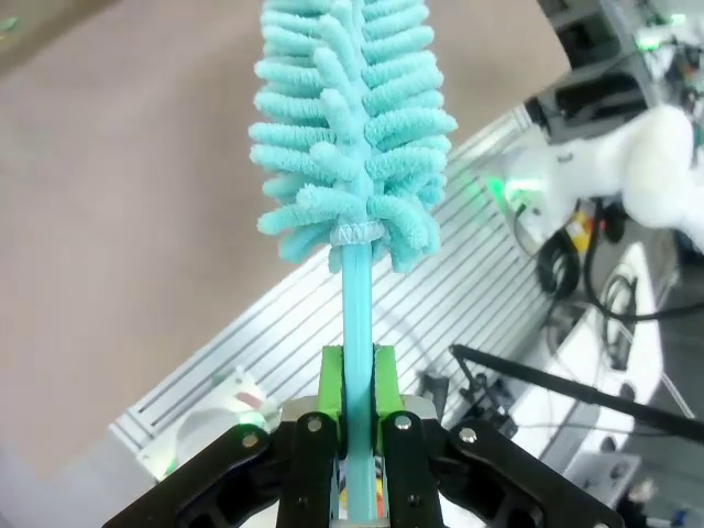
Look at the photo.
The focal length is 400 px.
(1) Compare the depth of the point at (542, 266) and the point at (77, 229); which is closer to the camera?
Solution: the point at (77, 229)
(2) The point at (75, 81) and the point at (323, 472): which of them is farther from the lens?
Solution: the point at (75, 81)
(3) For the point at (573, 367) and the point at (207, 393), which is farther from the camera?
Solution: the point at (573, 367)
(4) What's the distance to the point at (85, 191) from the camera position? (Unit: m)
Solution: approx. 0.373 metres
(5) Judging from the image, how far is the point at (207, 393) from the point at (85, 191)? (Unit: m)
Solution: approx. 0.356 metres
